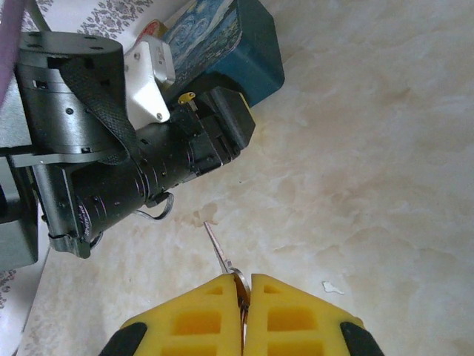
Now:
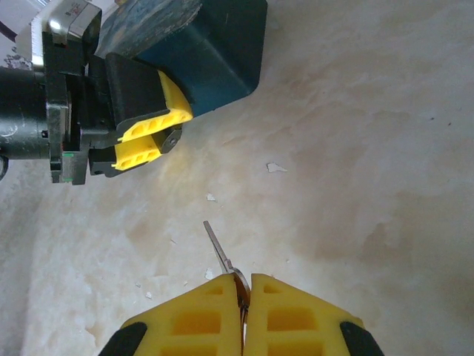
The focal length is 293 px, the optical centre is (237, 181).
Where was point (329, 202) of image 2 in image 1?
[389, 336]
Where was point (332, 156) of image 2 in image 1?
[385, 287]
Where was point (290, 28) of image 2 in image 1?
[321, 129]
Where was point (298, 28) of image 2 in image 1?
[328, 131]
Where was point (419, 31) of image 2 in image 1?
[453, 164]
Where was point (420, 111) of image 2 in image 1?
[465, 256]
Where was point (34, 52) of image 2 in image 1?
moved
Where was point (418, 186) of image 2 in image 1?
out of view
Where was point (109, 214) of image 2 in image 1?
hidden
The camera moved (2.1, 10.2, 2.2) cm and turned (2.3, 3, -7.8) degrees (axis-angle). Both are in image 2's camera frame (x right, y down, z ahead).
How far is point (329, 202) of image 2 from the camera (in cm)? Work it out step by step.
Same point in image 1: (389, 336)
Lens distortion: small
With the camera's turn undone = (389, 336) rotated by (-2.3, -3, 7.8) degrees = (350, 366)
Parallax in y = 366 - 202 = 164 px
Pixels from centre = 366 - 181 = 185 px
Depth = (focal length * move down - pixels from centre * move ahead) / parallax = (293 * 10.2 - 185 * 2.2) / 164 = (2988.6 - 407) / 164 = 2581.6 / 164 = 15.7 cm
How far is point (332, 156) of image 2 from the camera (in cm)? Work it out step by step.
Same point in image 1: (385, 287)
Lens distortion: small
With the camera's turn undone = (385, 287) rotated by (-2.3, -3, 7.8) degrees = (352, 316)
Parallax in y = 316 - 156 = 160 px
Pixels from centre = 316 - 181 = 135 px
Depth = (focal length * move down - pixels from centre * move ahead) / parallax = (293 * 10.2 - 135 * 2.2) / 160 = (2988.6 - 297) / 160 = 2691.6 / 160 = 16.8 cm
